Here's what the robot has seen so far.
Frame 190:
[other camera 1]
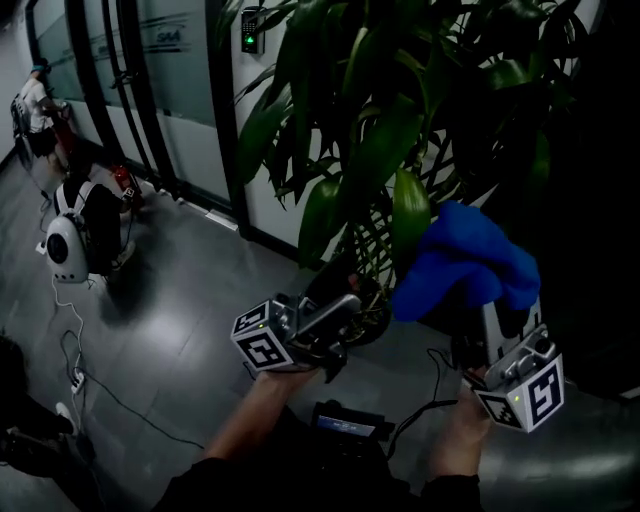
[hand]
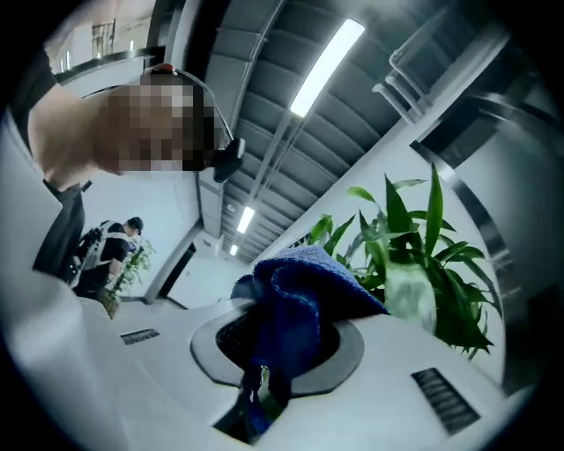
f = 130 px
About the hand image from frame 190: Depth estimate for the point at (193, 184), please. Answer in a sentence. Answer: Judging by eye, the point at (193, 184) is 3.27 meters from the camera.
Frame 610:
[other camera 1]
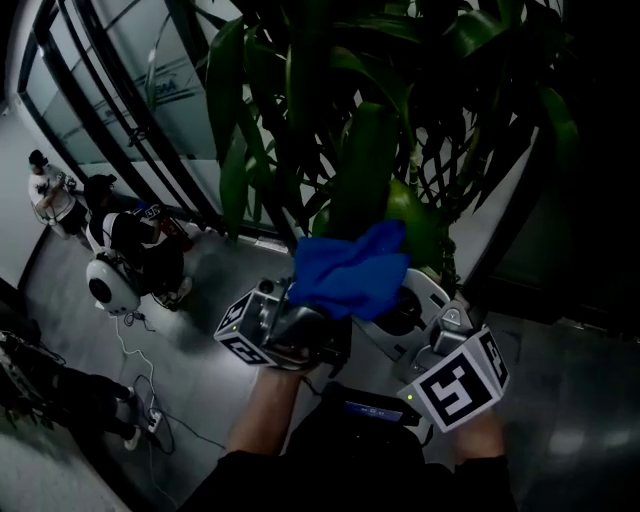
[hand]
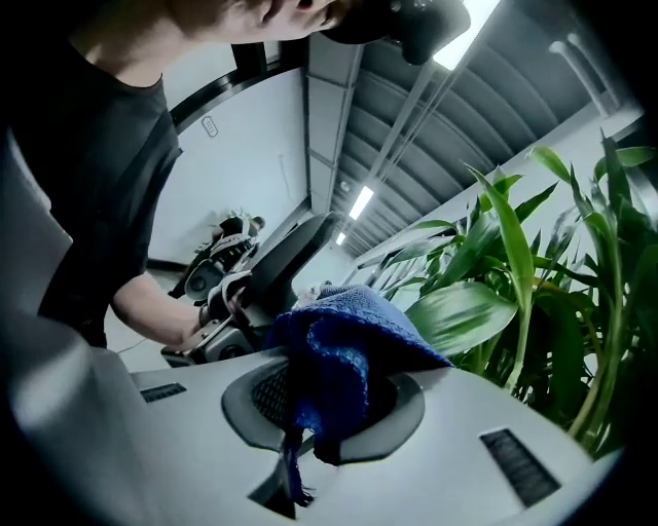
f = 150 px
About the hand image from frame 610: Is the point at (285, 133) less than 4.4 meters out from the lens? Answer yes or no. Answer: yes
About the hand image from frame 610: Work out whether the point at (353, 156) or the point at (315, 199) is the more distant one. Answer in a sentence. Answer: Measured from the camera, the farther of the point at (353, 156) and the point at (315, 199) is the point at (315, 199).
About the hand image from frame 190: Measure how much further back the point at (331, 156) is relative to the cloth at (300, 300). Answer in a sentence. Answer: The front-to-back separation from the cloth at (300, 300) back to the point at (331, 156) is 1.82 meters.
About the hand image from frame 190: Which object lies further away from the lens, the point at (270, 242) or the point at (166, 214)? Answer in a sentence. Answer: Comparing the point at (270, 242) with the point at (166, 214), the object at greater depth is the point at (270, 242).
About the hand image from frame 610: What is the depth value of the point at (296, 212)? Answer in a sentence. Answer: Relative to the camera, the point at (296, 212) sits at a depth of 5.07 meters.
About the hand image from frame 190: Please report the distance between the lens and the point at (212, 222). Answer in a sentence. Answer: From the lens, the point at (212, 222) is about 4.18 meters away.
